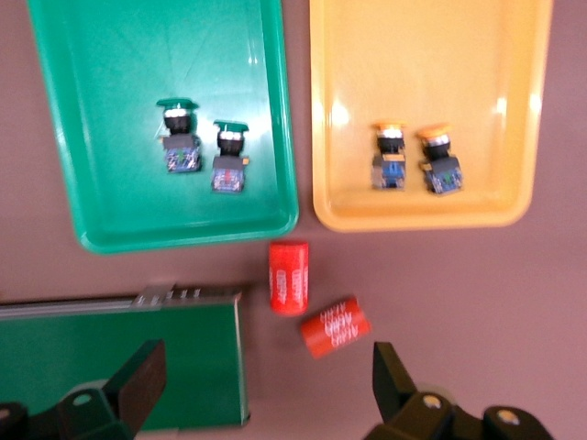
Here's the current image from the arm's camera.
What left-right and up-down translation of the end effector aligns it with the yellow tray at pixel (461, 63), leaving depth alone, in inches? Answer in JSON. Positive means right and up.

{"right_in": 8.2, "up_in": 8.5}

What about the green tray at pixel (115, 55), within 8in of the jaw tips? Answer in JSON.

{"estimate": false}

Suppose you drive the end effector forward by 7in. Would you still come up short of the yellow tray at pixel (461, 63)? Answer in JSON.

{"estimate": true}

